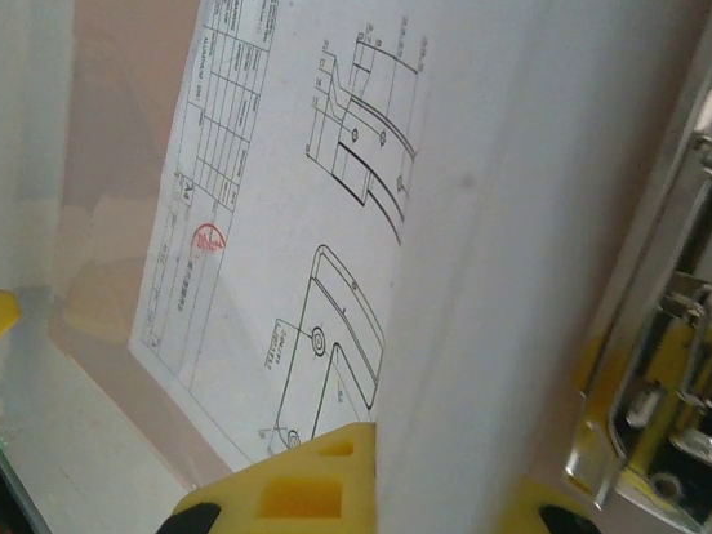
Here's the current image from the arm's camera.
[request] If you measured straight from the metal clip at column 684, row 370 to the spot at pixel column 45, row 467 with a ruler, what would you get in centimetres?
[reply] 35.4
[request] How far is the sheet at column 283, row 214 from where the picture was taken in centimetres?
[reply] 16.0
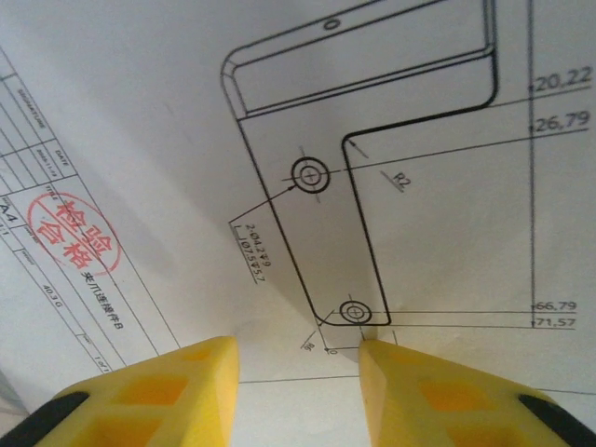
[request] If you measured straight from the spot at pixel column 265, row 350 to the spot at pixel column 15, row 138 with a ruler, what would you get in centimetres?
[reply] 8.2
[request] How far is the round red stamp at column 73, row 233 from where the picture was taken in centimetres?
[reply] 9.9
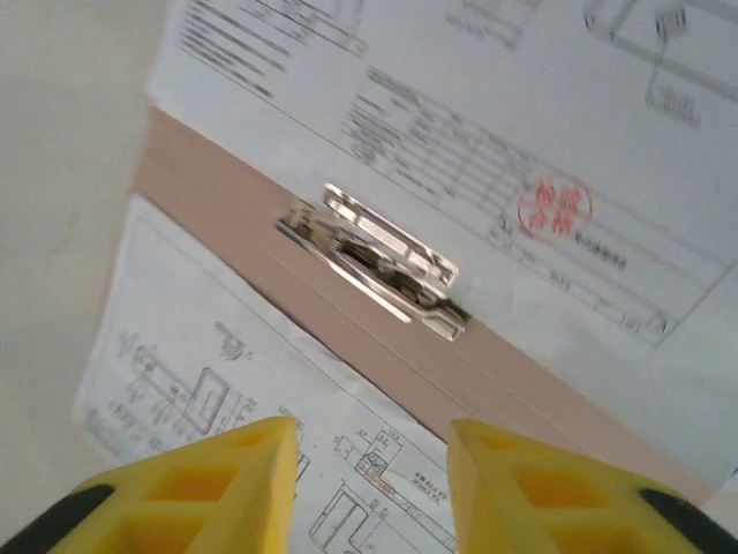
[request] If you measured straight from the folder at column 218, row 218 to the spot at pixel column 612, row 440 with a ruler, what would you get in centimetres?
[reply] 20.8
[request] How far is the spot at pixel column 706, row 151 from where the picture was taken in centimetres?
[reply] 14.1
